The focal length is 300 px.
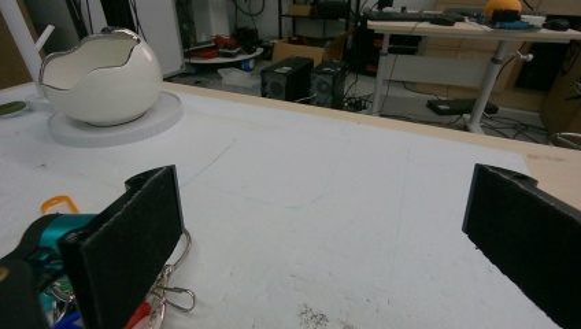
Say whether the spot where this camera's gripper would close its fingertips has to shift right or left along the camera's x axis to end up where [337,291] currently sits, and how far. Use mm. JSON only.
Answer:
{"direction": "right", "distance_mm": 23}

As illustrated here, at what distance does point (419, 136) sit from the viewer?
381mm

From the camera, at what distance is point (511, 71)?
2.045m

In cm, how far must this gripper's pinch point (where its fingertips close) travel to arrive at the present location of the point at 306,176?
19.6

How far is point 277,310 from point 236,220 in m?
0.089

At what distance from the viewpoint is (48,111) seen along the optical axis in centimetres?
44.1

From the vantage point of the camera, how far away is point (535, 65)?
197.0 cm

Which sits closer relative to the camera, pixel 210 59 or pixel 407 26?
pixel 407 26

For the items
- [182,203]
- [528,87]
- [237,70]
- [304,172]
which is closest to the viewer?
[182,203]

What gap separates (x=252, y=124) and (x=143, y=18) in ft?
6.940

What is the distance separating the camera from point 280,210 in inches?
10.41

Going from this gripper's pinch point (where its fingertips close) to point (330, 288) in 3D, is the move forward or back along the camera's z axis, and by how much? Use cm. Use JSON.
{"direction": "forward", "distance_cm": 8.7}

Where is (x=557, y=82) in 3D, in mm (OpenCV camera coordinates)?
(1704, -517, 1893)

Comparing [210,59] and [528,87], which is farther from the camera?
[210,59]

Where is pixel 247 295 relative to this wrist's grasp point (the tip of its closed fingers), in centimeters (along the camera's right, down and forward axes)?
(-3.7, 8.0, 8.3)

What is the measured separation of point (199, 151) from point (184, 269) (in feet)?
0.543

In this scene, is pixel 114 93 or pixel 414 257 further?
pixel 114 93

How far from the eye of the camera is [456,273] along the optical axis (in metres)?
0.210

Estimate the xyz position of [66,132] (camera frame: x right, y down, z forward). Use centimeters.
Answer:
(-27.3, -3.8, 36.0)

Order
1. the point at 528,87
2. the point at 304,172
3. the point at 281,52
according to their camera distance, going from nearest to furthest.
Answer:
the point at 304,172 → the point at 528,87 → the point at 281,52

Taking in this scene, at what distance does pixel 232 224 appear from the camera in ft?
0.821

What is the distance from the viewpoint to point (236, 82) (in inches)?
100.15

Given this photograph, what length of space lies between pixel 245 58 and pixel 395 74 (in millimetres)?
1728

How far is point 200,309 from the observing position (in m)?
0.187

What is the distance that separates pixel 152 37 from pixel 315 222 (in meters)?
2.346

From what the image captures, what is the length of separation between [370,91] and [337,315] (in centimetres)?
234.7

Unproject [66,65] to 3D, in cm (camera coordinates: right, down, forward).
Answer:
(-29.3, -12.9, 38.6)
